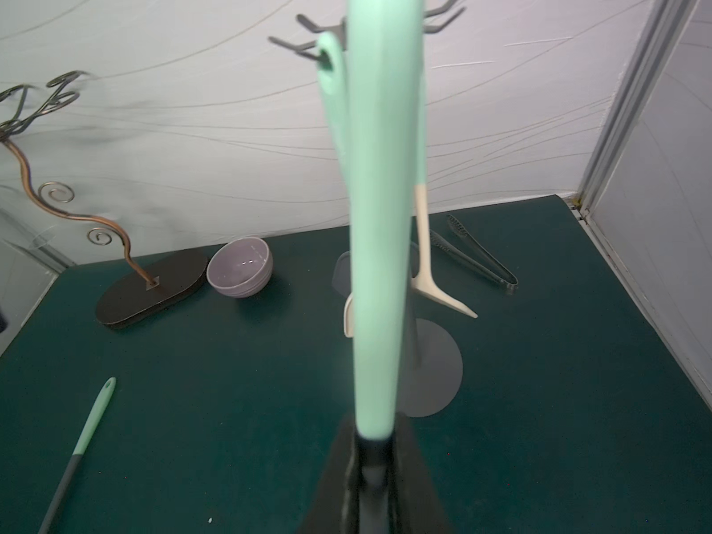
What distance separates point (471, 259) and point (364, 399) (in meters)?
0.513

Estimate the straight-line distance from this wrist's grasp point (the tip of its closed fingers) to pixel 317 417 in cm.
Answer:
37.9

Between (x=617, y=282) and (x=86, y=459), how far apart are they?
33.82 inches

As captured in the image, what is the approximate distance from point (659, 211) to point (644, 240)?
1.99 inches

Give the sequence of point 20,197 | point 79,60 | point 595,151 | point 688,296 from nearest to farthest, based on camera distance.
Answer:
point 688,296 < point 79,60 < point 595,151 < point 20,197

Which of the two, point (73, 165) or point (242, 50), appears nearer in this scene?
point (242, 50)

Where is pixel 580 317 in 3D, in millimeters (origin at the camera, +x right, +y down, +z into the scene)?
(349, 73, 449)

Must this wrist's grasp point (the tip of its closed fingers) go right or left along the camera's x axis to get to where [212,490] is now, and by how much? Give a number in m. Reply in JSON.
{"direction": "left", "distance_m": 0.193}

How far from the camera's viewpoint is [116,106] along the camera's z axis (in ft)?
1.596

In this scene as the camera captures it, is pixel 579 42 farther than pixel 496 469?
Yes

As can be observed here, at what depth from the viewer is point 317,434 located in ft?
1.395

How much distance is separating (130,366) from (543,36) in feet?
2.726

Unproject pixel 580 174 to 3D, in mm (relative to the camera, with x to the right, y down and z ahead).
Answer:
(448, -171, 569)

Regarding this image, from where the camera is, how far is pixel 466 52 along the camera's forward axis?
431 mm

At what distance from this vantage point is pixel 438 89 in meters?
0.470

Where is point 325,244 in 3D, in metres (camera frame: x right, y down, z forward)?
(-0.062, -0.046, 0.649)

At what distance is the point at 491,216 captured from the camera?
0.604m

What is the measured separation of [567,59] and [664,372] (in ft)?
1.438

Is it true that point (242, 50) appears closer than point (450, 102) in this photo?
Yes

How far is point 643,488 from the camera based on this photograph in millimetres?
323

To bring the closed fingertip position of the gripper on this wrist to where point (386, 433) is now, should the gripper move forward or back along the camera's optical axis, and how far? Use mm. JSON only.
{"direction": "back", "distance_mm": 20}

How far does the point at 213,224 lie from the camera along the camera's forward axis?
0.670 metres

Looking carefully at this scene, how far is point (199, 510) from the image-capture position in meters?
0.399

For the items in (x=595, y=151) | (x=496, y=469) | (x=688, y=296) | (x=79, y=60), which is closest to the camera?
(x=496, y=469)

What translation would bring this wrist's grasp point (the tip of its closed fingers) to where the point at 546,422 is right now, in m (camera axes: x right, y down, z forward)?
(0.242, 0.138, 0.283)

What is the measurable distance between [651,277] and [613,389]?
0.204 metres

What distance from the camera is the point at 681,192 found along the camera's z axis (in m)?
0.403
